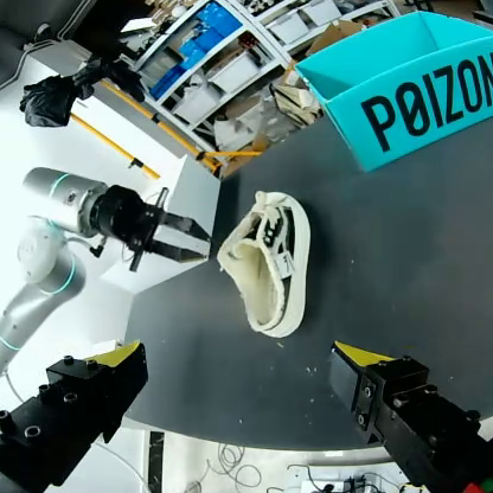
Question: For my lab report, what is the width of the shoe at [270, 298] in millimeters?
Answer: Approx. 131 millimeters.

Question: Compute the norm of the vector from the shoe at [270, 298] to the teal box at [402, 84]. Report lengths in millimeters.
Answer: Approx. 380 millimeters.

